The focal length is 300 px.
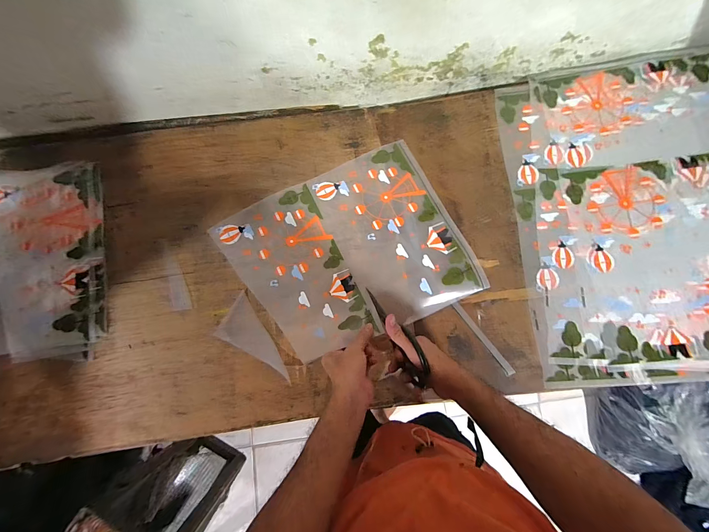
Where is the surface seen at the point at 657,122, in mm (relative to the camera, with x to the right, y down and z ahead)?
(590, -280, 591)

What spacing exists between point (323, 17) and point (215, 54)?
0.657 feet

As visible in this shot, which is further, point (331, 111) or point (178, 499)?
point (178, 499)

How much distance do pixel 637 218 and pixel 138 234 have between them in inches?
37.53

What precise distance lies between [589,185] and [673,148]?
0.170 meters

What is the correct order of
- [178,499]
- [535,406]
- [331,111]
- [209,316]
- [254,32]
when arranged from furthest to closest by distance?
1. [535,406]
2. [178,499]
3. [331,111]
4. [209,316]
5. [254,32]

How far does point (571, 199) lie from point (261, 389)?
2.255ft

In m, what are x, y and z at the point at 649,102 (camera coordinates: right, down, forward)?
(0.590, -0.326, 0.606)

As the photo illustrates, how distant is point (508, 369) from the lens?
0.546 m

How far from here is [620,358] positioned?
527 millimetres

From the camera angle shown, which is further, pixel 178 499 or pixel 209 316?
pixel 178 499

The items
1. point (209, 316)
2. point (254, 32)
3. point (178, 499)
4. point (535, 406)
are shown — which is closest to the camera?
point (254, 32)

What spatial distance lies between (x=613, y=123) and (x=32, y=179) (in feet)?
3.831

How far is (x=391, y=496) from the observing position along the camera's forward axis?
0.335 metres

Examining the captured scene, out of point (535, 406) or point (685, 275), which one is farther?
point (535, 406)

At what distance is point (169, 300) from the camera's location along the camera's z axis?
579mm

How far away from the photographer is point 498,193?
23.69 inches

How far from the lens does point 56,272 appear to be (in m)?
0.575

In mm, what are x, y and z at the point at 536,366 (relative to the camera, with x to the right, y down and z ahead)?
(326, 180, 542)

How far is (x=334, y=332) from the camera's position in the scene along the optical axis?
1.721ft

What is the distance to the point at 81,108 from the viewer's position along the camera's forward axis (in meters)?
0.610

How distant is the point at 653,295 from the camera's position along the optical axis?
0.542 meters

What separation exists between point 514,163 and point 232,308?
62.8 cm
